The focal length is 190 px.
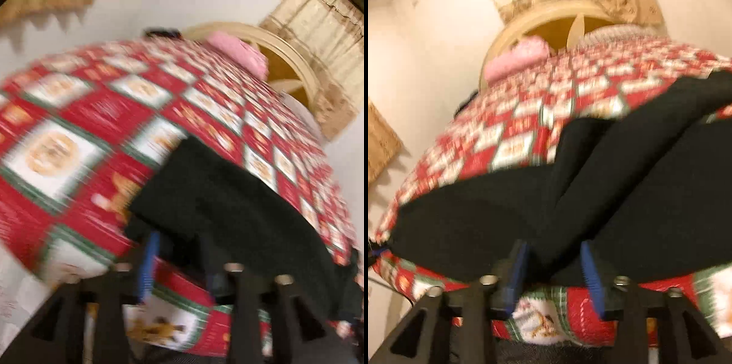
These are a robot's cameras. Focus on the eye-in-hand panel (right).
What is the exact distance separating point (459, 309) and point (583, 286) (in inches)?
3.48

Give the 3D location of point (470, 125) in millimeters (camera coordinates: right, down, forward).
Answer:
(-300, -216, 633)

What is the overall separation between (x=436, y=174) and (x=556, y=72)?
60.7 centimetres

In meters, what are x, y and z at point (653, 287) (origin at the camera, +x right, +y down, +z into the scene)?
(0.067, 0.068, 0.093)

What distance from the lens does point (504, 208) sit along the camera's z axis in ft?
0.678

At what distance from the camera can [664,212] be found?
0.390ft

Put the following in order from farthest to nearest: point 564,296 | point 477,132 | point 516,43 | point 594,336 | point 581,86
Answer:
point 516,43, point 477,132, point 581,86, point 564,296, point 594,336

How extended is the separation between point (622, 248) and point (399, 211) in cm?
49.3

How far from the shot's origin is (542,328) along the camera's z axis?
0.395 ft

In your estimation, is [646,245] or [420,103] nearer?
[646,245]

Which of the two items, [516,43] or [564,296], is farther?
[516,43]

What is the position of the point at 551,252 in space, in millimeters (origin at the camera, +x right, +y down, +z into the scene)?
(1, 53, 134)

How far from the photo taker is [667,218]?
11.4cm

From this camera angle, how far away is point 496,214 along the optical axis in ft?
0.679

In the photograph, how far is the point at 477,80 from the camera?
1.729 metres

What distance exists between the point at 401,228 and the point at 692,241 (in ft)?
1.592

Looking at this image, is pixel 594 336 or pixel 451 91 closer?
pixel 594 336

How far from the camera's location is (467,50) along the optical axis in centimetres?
148.0

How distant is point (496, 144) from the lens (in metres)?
0.383

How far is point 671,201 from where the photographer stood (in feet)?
0.393

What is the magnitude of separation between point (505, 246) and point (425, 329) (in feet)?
0.436

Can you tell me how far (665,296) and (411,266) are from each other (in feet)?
1.160

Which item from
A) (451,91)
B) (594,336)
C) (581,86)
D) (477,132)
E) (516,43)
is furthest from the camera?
(451,91)
